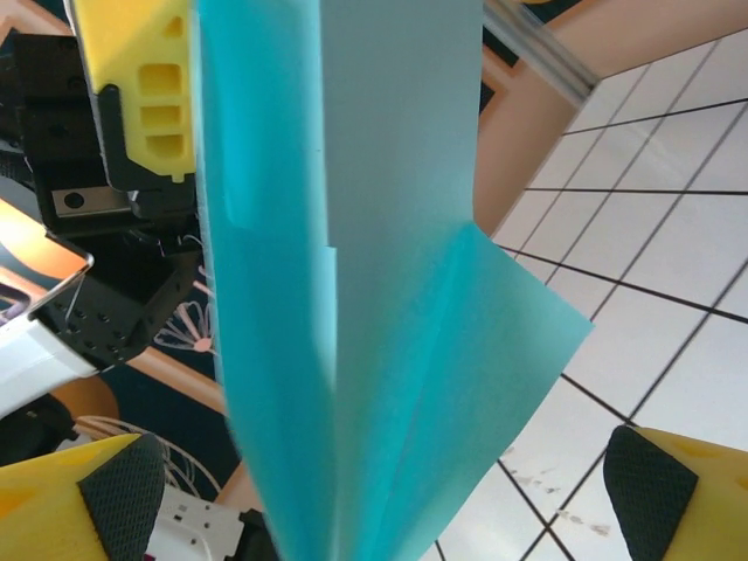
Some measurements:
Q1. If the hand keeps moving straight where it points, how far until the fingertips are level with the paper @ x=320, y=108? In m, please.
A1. 0.019 meters.

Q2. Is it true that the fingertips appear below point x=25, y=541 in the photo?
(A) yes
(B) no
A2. B

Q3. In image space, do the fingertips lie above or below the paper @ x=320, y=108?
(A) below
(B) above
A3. A

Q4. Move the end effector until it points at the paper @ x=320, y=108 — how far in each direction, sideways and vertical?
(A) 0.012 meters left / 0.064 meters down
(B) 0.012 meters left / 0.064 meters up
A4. B

